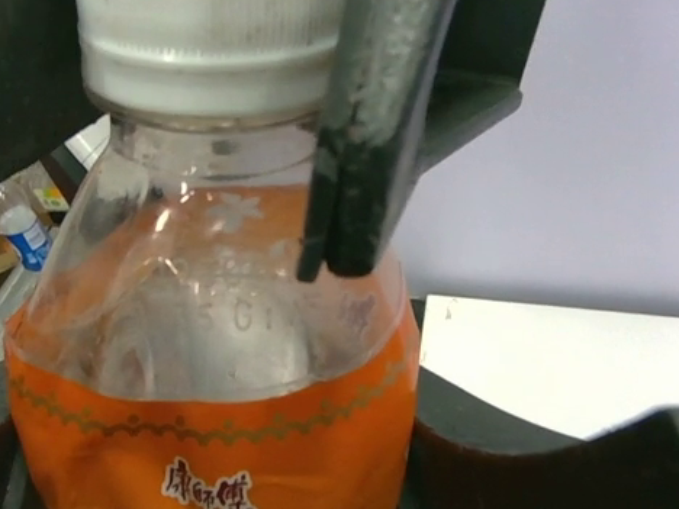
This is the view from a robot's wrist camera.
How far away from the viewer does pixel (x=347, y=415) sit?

It's about 67 millimeters away.

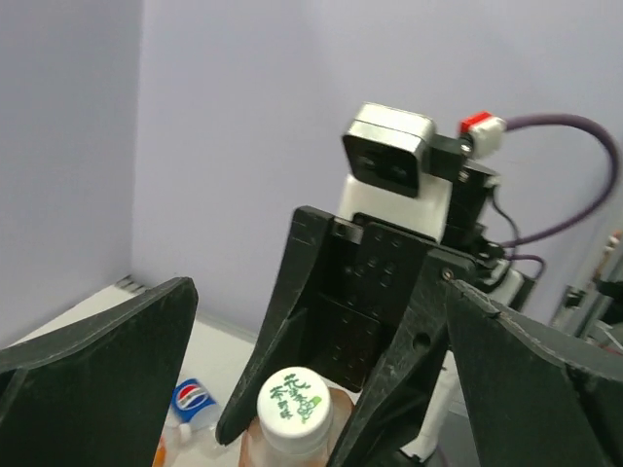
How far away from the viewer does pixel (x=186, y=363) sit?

It's about 908 millimeters away.

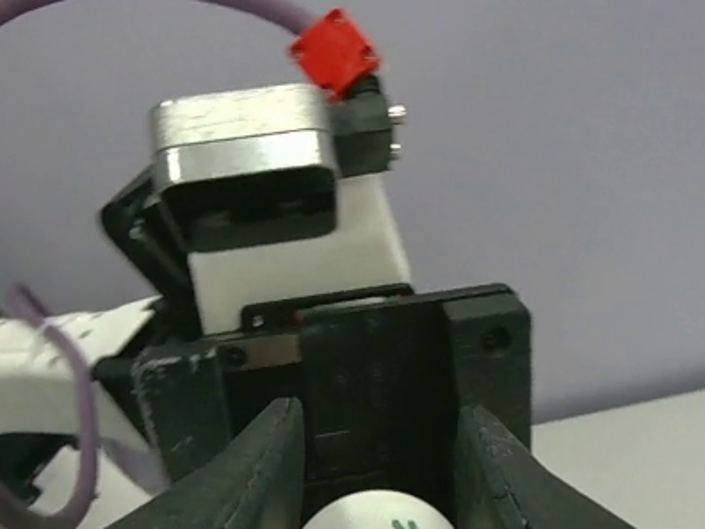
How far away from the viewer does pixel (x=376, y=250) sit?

It's about 214 millimeters away.

